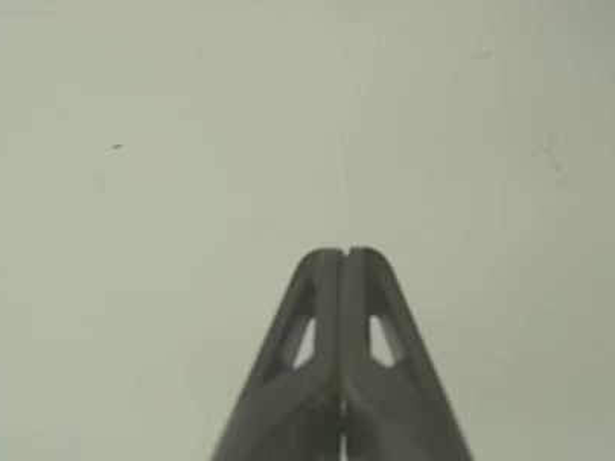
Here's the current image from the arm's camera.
Of the spot at (414,41) and the spot at (597,309), the shallower in depth is the spot at (414,41).
The distance from the camera to the spot at (70,15) is 60.7 cm.
Straight-line distance, the spot at (597,309) to the spot at (203,165): 42.4 cm.
In this image, the depth of the spot at (580,125) is roughly 65.8 cm.
Judging by eye, the spot at (67,271) is 69.5 cm from the camera.
